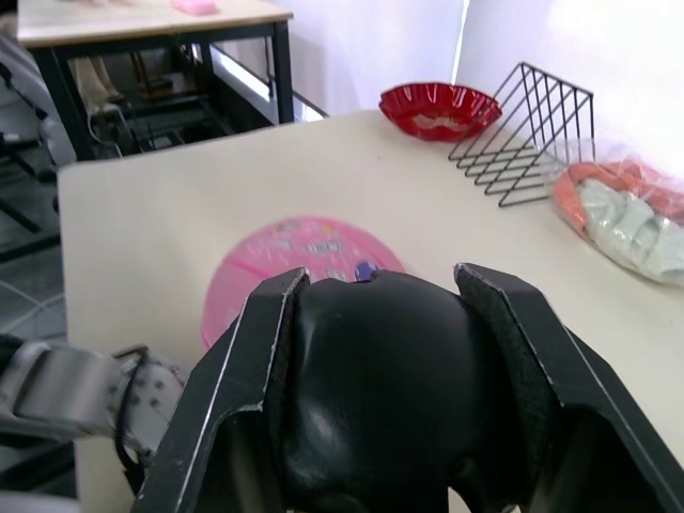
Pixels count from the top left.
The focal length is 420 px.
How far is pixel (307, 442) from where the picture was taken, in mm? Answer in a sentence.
The distance from the camera to pixel (307, 442) is 62 millimeters.
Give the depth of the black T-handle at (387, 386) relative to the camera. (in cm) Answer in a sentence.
In this image, the depth of the black T-handle at (387, 386) is roughly 6.4 centimeters.
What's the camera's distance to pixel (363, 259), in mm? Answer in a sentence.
From where the picture was taken, pixel (363, 259) is about 303 millimeters away.
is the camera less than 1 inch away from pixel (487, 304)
no
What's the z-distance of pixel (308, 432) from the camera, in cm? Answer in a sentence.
Relative to the camera, pixel (308, 432) sits at a depth of 6.3 centimeters.
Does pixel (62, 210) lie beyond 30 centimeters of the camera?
yes
